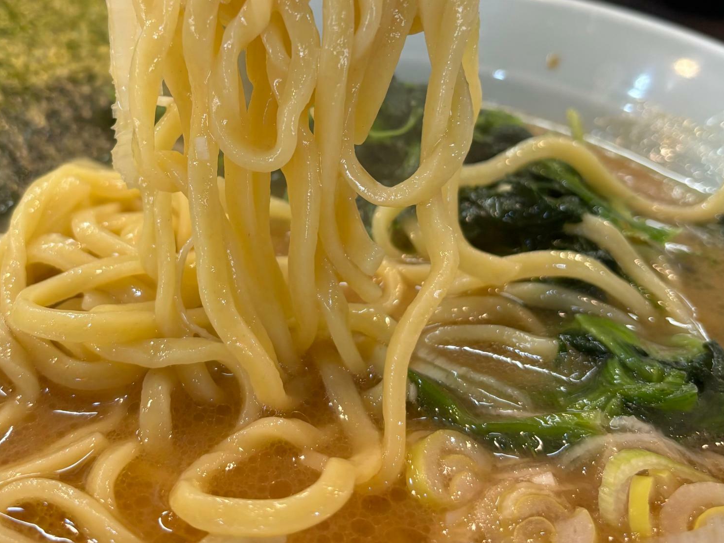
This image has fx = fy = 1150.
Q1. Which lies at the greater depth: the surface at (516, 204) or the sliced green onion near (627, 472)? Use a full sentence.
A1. Between the sliced green onion near (627, 472) and the surface at (516, 204), the one that lies farther from the camera is the surface at (516, 204).

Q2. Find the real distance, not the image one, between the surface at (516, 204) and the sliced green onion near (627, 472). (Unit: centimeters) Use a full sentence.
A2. The vector from the surface at (516, 204) to the sliced green onion near (627, 472) has a length of 6.6cm.

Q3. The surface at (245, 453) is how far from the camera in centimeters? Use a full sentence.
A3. The camera is separated from the surface at (245, 453) by 18.8cm.

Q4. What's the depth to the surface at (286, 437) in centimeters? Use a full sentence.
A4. Along the camera's viewing axis, the surface at (286, 437) is 18.9cm out.

